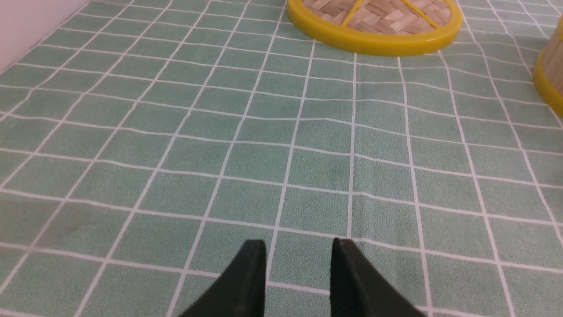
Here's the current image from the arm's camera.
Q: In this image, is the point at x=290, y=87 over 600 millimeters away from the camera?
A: No.
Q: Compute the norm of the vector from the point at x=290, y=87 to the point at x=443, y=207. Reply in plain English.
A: It comes to 183 millimeters.
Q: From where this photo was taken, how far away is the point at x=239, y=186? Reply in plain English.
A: Somewhere near 291 millimeters.
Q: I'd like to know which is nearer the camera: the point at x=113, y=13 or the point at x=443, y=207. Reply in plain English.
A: Looks like the point at x=443, y=207.
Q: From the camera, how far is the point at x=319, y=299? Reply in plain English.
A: The depth is 230 millimeters.
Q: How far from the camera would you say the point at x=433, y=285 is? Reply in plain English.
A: That's 242 millimeters.
